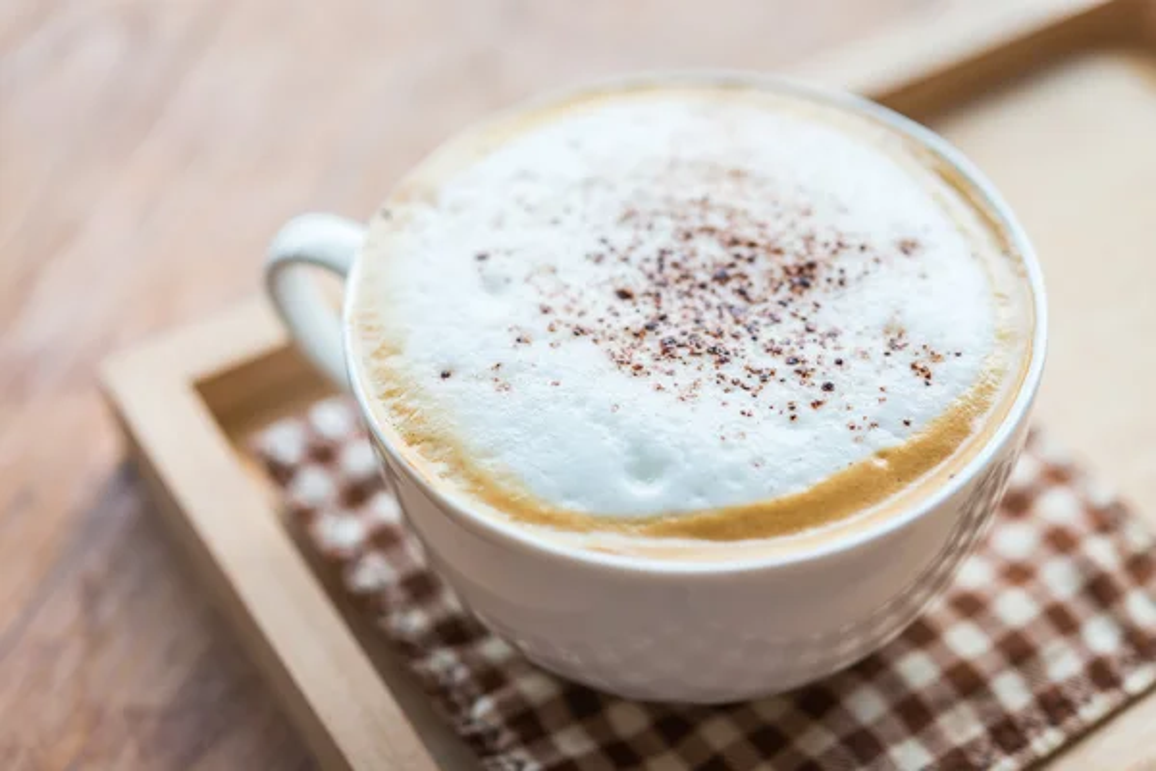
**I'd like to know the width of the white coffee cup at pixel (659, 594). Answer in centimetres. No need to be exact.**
10 centimetres

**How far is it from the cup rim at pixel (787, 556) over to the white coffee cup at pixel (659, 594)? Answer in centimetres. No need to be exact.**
2 centimetres

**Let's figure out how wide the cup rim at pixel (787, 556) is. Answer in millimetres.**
95 millimetres

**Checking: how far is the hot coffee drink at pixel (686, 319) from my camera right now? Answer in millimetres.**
326 millimetres

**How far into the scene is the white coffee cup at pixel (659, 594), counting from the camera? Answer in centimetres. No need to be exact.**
30 centimetres

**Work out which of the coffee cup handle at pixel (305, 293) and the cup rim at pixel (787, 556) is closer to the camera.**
The cup rim

